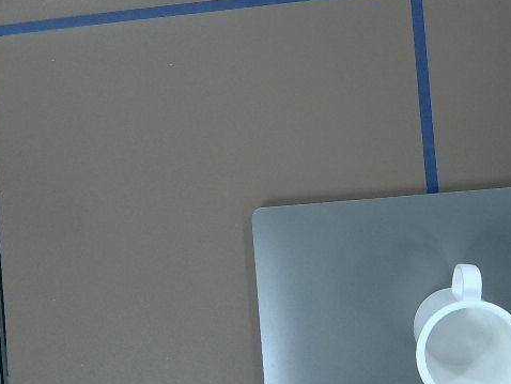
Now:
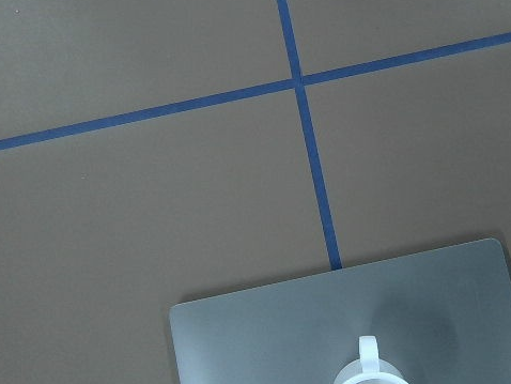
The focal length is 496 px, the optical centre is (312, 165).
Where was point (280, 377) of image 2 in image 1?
[361, 295]
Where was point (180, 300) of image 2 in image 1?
[263, 203]
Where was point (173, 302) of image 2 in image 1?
[256, 205]
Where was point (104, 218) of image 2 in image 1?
[190, 110]
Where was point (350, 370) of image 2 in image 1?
[445, 297]
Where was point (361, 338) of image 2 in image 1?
[461, 266]
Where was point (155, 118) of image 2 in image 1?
[253, 8]
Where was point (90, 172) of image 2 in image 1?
[179, 60]
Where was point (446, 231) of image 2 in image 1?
out of view
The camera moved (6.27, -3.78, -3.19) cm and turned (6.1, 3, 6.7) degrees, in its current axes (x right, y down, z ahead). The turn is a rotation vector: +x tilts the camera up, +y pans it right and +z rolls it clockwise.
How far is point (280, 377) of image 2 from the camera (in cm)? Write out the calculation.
In image 1: (361, 295)
Lens distortion: small
Without the rotation = (361, 295) rotated by (-6.1, -3, -6.7) degrees = (355, 347)
Shift in x = 355 - 280 = 75 px
Pixels from centre = 355 - 312 = 43 px
Depth = (focal length · move right - pixels from centre · move ahead) / shift = (496 · 6.27 - 43 · (-3.19)) / 75 = (3109.92 - (-137.17)) / 75 = 3247.09 / 75 = 43.3 cm
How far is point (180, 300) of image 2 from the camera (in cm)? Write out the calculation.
In image 1: (263, 203)
Lens distortion: small
Without the rotation = (263, 203) rotated by (-6.1, -3, -6.7) degrees = (244, 264)
Shift in x = 244 - 180 = 64 px
Pixels from centre = 244 - 312 = -68 px
Depth = (focal length · move right - pixels from centre · move ahead) / shift = (496 · 6.27 - (-68) · (-3.19)) / 64 = (3109.92 - 216.92) / 64 = 2893 / 64 = 45.2 cm
